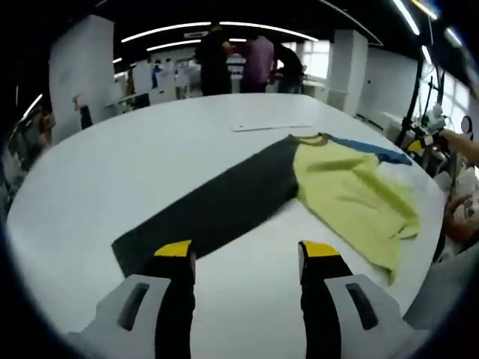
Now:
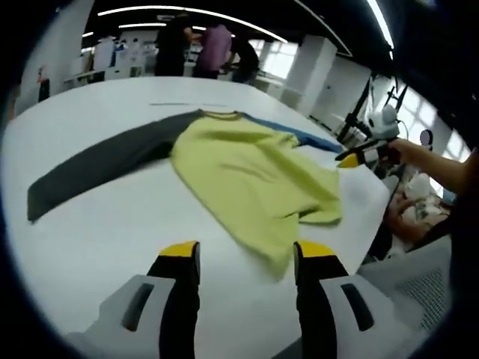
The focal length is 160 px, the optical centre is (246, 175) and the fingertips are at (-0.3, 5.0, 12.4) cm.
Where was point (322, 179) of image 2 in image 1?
[406, 199]
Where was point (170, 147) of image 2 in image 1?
[297, 187]
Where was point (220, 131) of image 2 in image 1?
[325, 161]
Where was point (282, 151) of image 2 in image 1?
[376, 176]
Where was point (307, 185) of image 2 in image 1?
[398, 206]
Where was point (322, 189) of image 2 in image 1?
[408, 208]
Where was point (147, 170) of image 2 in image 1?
[284, 213]
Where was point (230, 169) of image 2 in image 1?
[345, 201]
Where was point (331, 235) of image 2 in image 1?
[414, 245]
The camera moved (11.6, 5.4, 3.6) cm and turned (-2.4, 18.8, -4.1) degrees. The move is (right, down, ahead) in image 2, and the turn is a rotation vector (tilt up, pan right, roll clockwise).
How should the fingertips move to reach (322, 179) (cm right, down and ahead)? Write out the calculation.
In image 1: (406, 199)
Lens distortion: too large to triangulate
Depth ≈ 27.6 cm
Right of the camera ≈ 14.3 cm
Down from the camera ≈ 0.7 cm
Offset = (right, down, depth) - fingertips = (14.3, 0.7, 27.6) - (-0.3, 5.0, 12.4) = (14.6, -4.3, 15.2) cm
Between the fingers? no
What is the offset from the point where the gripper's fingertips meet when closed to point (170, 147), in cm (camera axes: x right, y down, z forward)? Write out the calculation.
In image 1: (297, 187)
Lens distortion: too large to triangulate
Depth ≈ 23.1 cm
Right of the camera ≈ -12.1 cm
Down from the camera ≈ -4.5 cm
Offset = (right, down, depth) - fingertips = (-12.1, -4.5, 23.1) - (-0.3, 5.0, 12.4) = (-11.8, -9.5, 10.7) cm
Between the fingers? no
